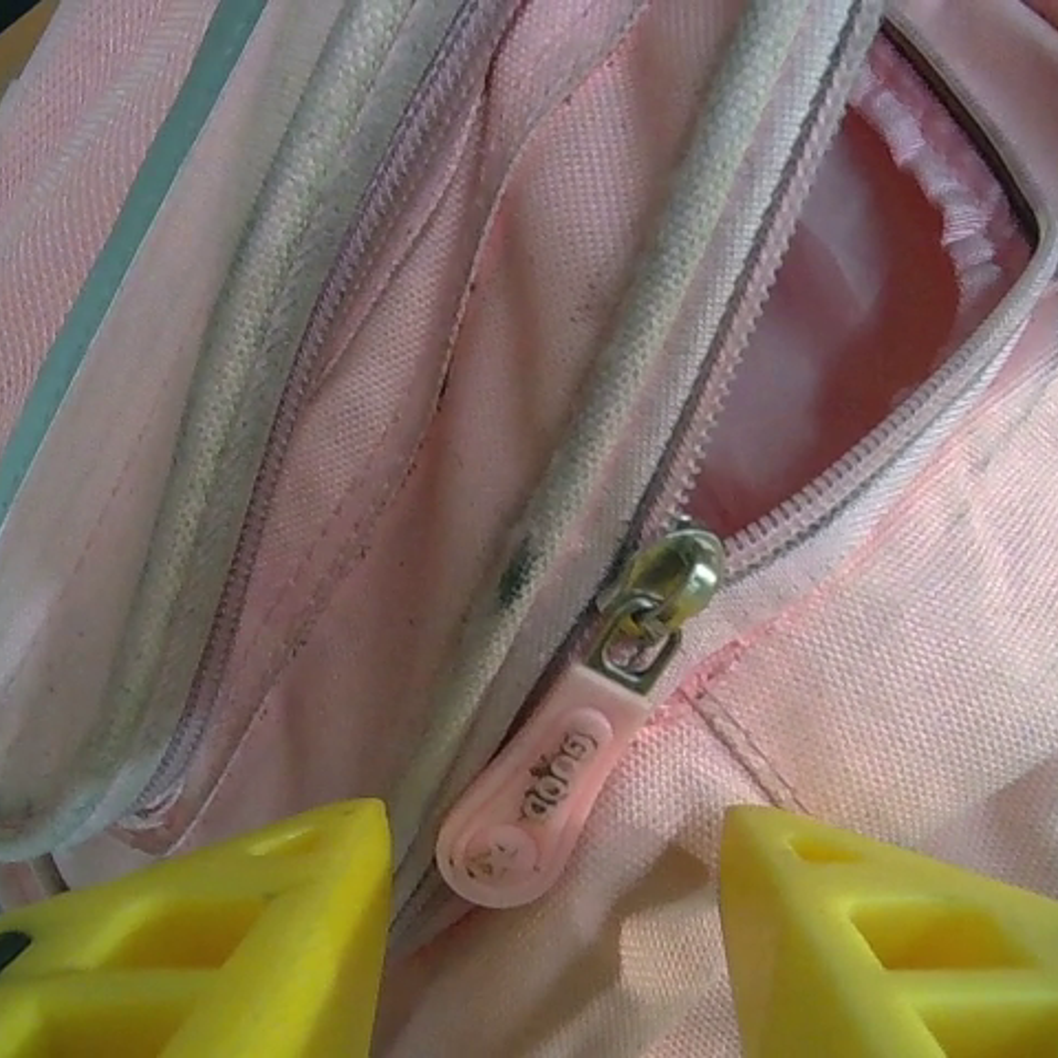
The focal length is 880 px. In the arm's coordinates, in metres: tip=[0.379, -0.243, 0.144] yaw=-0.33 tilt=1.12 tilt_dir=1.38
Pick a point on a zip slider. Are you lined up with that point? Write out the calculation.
Zip slider: pixel (508, 838)
Going straight down, the gripper lands at: (578, 877)
Error right in the image: about -0.007 m
Error up in the image: about 0.004 m
Image right, in the arm's axes = (cos(yaw), sin(yaw)) = (cos(-0.33), sin(-0.33)) = (0.946, -0.324)
Image up, in the arm's axes = (-sin(yaw), cos(yaw)) = (0.324, 0.946)
Move = error right * image right + error up * image up = -0.007 * (0.946, -0.324) + 0.004 * (0.324, 0.946) = (-0.005, 0.006) m
New position = tip + move = (0.379, -0.243) + (-0.005, 0.006) = (0.374, -0.237) m
Length of the move = sqrt((-0.005)^2 + 0.006^2) = 0.008 m
Lined up (within 0.02 m)? 0.008 < 0.02, so yes
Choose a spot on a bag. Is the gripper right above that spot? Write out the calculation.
Bag: pixel (347, 364)
Going straight down, the gripper lands at: (578, 877)
Error right in the image: about -0.022 m
Error up in the image: about 0.062 m
Image right, in the arm's axes = (cos(yaw), sin(yaw)) = (cos(-0.33), sin(-0.33)) = (0.946, -0.324)
Image up, in the arm's axes = (-sin(yaw), cos(yaw)) = (0.324, 0.946)
Move = error right * image right + error up * image up = -0.022 * (0.946, -0.324) + 0.062 * (0.324, 0.946) = (-0.001, 0.066) m
New position = tip + move = (0.379, -0.243) + (-0.001, 0.066) = (0.378, -0.177) m
Length of the move = sqrt((-0.001)^2 + 0.066^2) = 0.066 m
Lined up (within 0.02 m)? 0.066 >= 0.02, so no
